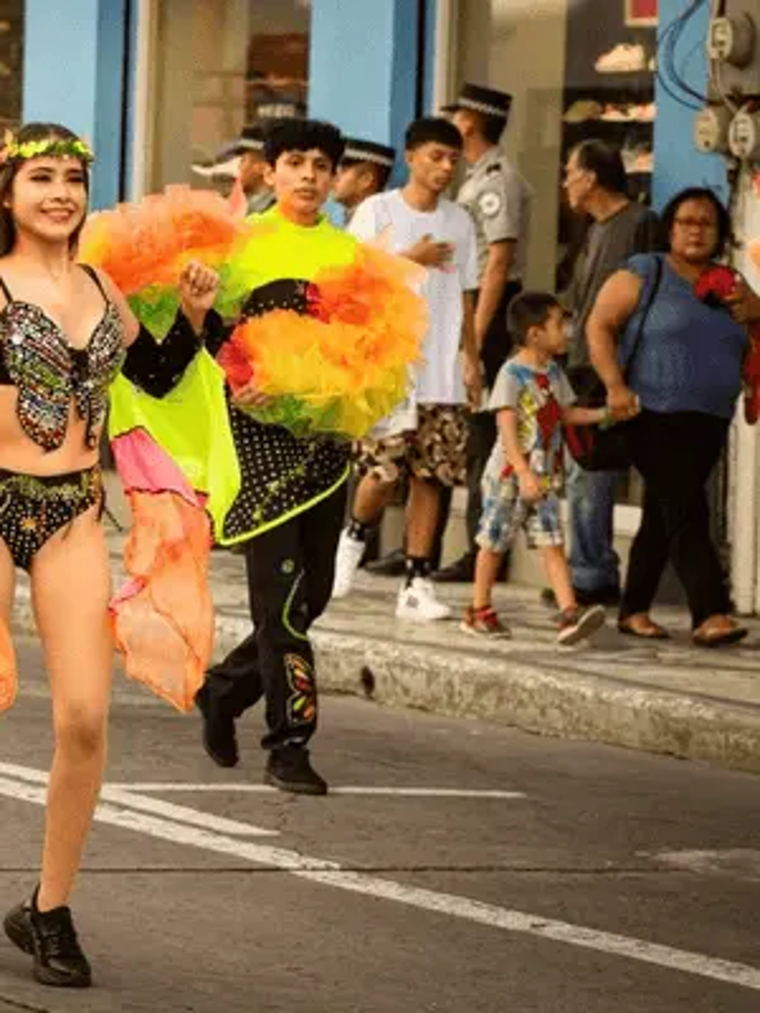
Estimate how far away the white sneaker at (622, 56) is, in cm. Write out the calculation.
Edges: (593, 65), (652, 63)
True size across the view ≈ 27.5 cm
Size in pixels = sqrt((652 - 593)^2 + (65 - 63)^2) = 59 px
Focal length ≈ 3490 px
Distance = focal length * true size / size in pixels = 3490 * 27.5 / 59 = 1626.7 cm
